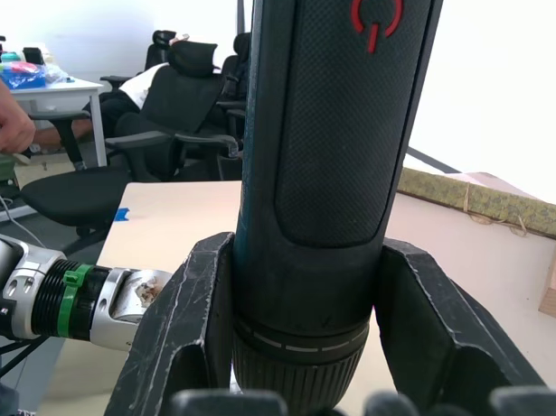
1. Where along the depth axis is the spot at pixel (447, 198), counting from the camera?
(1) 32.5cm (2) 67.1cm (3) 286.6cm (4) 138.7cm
2
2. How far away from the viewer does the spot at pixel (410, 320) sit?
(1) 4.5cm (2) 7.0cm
2
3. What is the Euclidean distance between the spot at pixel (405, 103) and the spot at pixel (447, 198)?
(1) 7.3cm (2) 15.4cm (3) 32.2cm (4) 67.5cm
4
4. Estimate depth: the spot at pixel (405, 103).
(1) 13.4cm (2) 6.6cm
2
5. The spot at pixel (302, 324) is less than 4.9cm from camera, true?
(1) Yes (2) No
2
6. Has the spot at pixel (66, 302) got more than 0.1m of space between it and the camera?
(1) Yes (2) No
1
